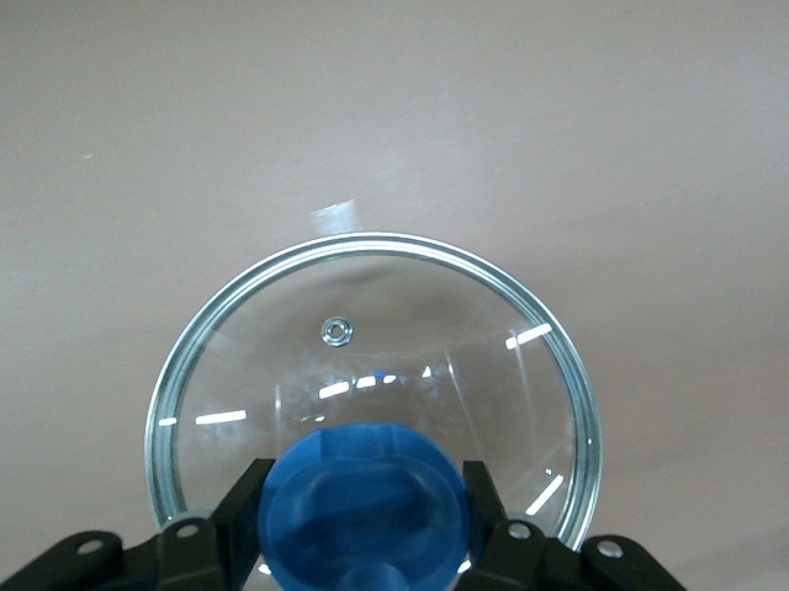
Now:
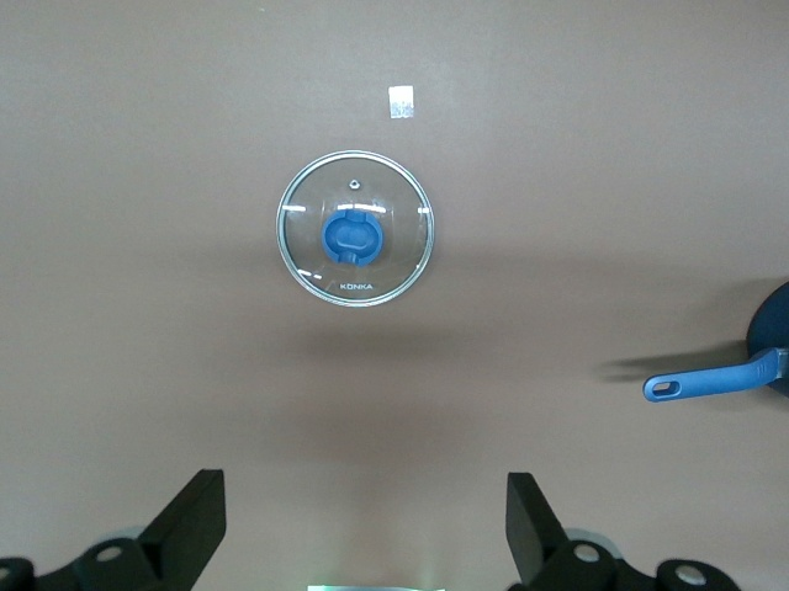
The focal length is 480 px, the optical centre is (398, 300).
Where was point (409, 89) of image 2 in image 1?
[347, 205]
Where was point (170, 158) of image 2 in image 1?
[4, 408]
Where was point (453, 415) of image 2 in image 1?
out of view
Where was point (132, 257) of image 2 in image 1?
out of view
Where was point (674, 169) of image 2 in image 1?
out of view
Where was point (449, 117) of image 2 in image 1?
[421, 231]
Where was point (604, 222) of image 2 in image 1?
[724, 323]
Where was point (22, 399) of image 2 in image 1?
out of view
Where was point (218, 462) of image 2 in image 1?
out of view
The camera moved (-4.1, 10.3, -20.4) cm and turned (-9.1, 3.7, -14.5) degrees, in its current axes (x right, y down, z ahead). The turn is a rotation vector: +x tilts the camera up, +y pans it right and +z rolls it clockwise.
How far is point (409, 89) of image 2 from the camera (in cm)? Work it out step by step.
Match in image 1: (347, 205)
Lens distortion: small
Without the rotation = (347, 205) rotated by (9.1, -3.7, 14.5) degrees = (349, 108)
Shift in x = 349 − 409 = -60 px
Pixels from centre = 349 − 398 = -49 px
Depth = (focal length × move right − pixels from centre × move ahead) ÷ shift = (480 × (-4.1) − (-49) × (-20.4)) ÷ (-60) = (-1968 − 999.6) ÷ (-60) = -2967.6 ÷ (-60) = 49.5 cm
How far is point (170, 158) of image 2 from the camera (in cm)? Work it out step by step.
Match in image 1: (4, 408)
Lens distortion: small
Without the rotation = (4, 408) rotated by (9.1, -3.7, 14.5) degrees = (-54, 224)
Shift in x = -54 − 170 = -224 px
Pixels from centre = -54 − 398 = -452 px
Depth = (focal length × move right − pixels from centre × move ahead) ÷ shift = (480 × (-4.1) − (-452) × (-20.4)) ÷ (-224) = (-1968 − 9220.8) ÷ (-224) = -11188.8 ÷ (-224) = 49.9 cm
